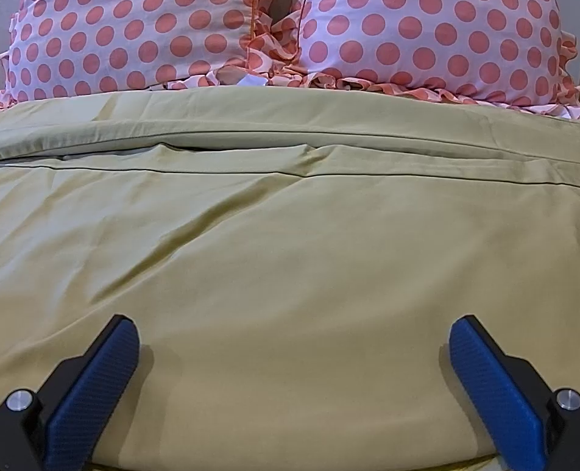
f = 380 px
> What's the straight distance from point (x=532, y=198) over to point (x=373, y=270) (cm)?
12.2
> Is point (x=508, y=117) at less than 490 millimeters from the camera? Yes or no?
yes
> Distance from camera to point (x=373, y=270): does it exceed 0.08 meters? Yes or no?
yes
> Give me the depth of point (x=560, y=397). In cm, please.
6.1
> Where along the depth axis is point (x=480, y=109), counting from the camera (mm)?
346
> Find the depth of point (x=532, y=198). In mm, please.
184
